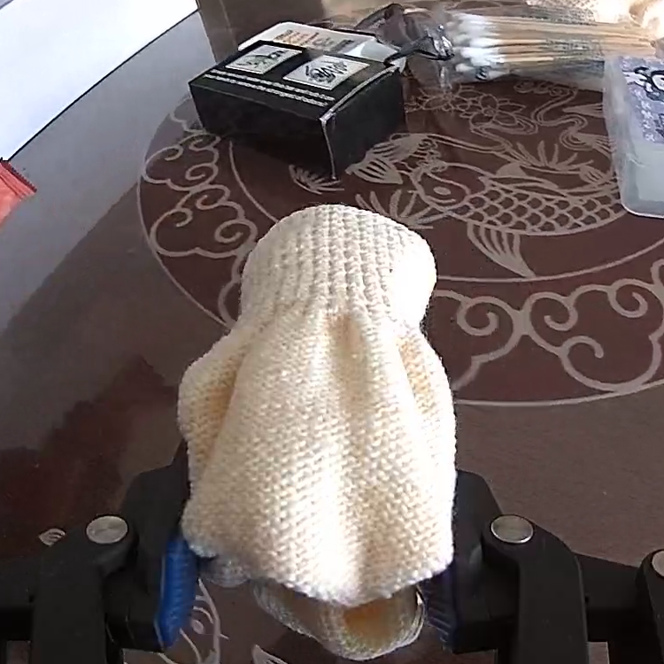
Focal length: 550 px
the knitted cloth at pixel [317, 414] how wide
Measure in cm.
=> about 4.6 centimetres
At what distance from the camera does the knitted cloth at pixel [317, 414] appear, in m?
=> about 0.080 metres
